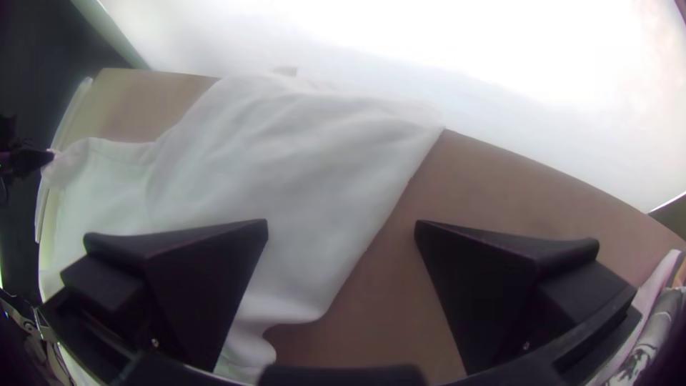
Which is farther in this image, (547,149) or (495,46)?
(495,46)

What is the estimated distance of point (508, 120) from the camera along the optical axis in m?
0.125

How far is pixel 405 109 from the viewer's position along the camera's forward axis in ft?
0.429

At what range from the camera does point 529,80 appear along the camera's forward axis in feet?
0.431

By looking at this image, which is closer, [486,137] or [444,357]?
[444,357]

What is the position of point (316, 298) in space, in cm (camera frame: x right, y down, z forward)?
(-1.3, 6.6, 10.7)

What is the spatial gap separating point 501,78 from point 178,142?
235mm

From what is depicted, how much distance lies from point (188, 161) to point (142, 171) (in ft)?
0.241

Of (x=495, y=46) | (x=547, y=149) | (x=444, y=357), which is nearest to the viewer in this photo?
(x=444, y=357)

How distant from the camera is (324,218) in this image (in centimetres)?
11.0

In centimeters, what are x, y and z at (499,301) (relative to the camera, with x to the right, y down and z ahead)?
(4.2, 3.7, 4.9)

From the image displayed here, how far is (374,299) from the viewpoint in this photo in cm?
10.4

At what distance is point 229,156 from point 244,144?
0.037 feet

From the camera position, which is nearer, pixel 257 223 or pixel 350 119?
pixel 257 223

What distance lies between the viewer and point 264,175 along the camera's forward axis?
0.370 feet

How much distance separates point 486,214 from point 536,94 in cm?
9.8

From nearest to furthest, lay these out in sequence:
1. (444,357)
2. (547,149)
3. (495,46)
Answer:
(444,357)
(547,149)
(495,46)

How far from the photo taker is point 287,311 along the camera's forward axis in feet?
0.342

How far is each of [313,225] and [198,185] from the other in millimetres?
72

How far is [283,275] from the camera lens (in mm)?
108

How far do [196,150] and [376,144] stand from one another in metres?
0.116

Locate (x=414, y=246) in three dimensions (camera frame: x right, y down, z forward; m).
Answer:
(0.034, 0.040, 0.109)

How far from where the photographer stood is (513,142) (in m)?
0.119
